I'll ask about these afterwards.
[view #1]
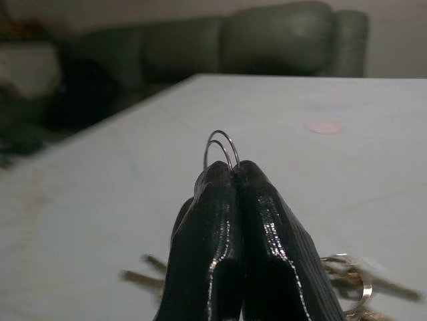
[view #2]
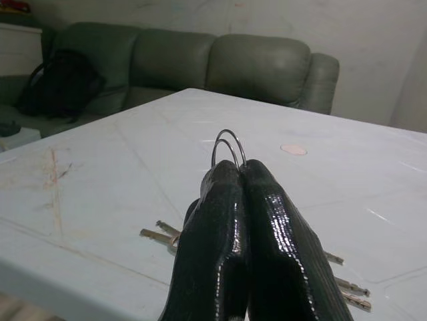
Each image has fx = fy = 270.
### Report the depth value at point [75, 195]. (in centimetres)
Around 29.8 centimeters

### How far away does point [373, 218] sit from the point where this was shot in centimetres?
Around 31.7 centimeters

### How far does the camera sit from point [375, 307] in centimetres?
Around 20.6 centimeters

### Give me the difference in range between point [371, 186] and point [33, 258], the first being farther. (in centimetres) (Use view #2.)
Around 17.8 centimeters

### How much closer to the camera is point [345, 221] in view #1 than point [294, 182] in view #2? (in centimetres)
16.1 centimeters

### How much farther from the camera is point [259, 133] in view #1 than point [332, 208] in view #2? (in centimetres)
6.8 centimeters

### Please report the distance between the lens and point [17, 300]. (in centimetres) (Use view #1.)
Around 17.8 centimeters

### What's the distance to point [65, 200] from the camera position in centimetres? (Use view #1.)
Around 27.8 centimeters

